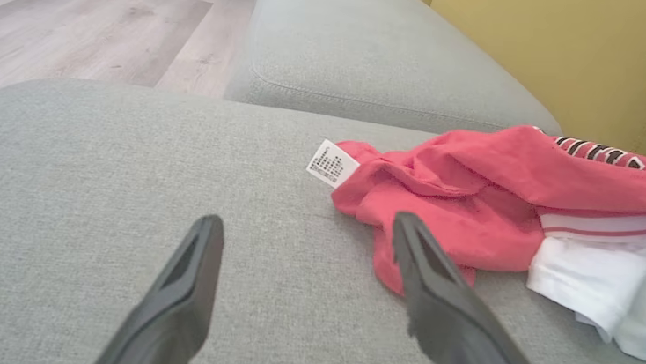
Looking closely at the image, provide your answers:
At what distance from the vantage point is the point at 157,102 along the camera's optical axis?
1.388 ft

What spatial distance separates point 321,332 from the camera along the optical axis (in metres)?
0.22

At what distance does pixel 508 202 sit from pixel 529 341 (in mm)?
102

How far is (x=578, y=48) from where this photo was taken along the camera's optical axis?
2.587 feet

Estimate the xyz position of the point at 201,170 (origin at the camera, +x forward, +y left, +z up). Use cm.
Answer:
(32.0, 9.1, 0.9)

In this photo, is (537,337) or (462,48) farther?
(462,48)

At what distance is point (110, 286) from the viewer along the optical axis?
220 mm

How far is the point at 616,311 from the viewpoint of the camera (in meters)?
0.24

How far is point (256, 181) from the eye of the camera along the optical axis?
323 millimetres

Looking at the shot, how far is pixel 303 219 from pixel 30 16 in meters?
1.80

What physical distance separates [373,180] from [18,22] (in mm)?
1746

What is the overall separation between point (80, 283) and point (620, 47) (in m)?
0.82

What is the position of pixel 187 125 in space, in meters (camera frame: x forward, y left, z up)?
(0.383, 0.122, 0.051)

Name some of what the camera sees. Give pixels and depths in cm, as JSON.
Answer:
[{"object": "jersey", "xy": [533, 206], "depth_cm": 31.0}]

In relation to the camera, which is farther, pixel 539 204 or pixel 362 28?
pixel 362 28

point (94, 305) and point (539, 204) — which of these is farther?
point (539, 204)

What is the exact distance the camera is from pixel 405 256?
9.6 centimetres

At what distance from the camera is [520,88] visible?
2.688 ft
